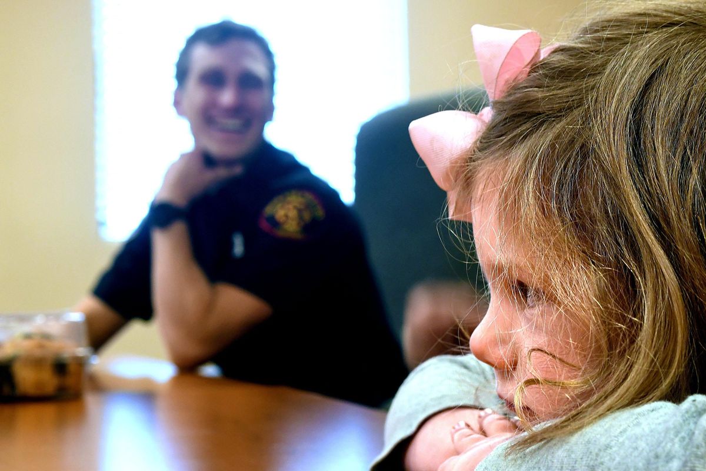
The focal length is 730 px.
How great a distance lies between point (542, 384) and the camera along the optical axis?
309mm

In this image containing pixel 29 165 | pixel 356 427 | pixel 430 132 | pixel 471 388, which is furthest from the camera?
pixel 29 165

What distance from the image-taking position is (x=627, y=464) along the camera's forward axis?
0.24 meters

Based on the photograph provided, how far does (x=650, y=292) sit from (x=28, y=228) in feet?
8.01

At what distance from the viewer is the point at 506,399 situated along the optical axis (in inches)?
14.0

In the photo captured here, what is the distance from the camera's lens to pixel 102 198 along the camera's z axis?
98.0 inches

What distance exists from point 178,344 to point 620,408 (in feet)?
3.79

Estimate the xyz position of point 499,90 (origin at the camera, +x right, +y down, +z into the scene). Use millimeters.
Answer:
(81, -80, 405)

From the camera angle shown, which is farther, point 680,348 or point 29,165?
point 29,165

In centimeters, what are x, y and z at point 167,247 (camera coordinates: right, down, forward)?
(-37, 2, 145)

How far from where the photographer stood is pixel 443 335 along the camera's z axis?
2.23 feet

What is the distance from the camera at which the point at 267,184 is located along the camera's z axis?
1514mm

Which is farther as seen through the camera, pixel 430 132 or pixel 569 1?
pixel 569 1

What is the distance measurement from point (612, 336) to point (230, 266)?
117 cm

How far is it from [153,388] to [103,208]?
1.69 m

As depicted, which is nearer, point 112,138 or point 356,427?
point 356,427

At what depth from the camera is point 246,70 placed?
1662 mm

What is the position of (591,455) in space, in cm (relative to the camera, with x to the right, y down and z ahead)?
(8, 8, 25)

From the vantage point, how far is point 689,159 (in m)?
0.30

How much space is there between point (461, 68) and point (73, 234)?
221 cm

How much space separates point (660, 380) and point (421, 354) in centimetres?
51

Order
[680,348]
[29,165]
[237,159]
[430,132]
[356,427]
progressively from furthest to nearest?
1. [29,165]
2. [237,159]
3. [356,427]
4. [430,132]
5. [680,348]

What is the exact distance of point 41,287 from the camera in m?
2.40
